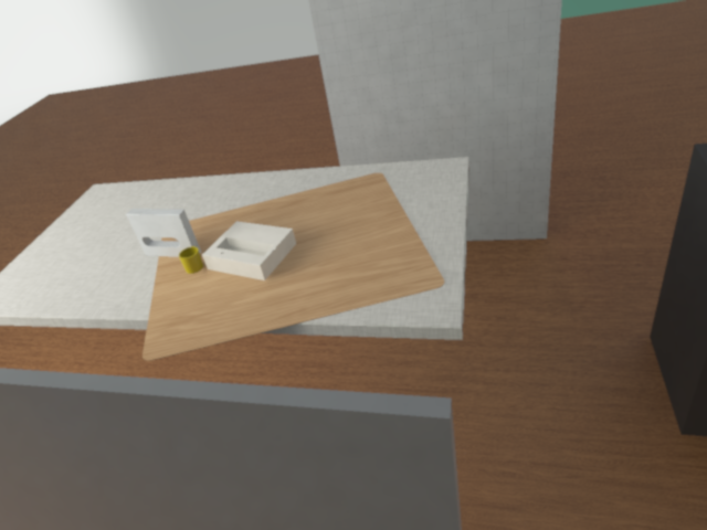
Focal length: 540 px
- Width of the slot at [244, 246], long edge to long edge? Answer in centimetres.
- roughly 3.7 cm
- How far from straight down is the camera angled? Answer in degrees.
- roughly 53 degrees
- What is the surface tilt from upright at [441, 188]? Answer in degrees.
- roughly 90 degrees
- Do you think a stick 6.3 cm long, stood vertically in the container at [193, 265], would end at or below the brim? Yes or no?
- no
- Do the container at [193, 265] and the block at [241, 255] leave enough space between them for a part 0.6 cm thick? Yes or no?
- yes
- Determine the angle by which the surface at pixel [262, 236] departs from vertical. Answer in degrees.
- roughly 88 degrees
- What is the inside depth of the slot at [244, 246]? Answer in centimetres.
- roughly 2.3 cm
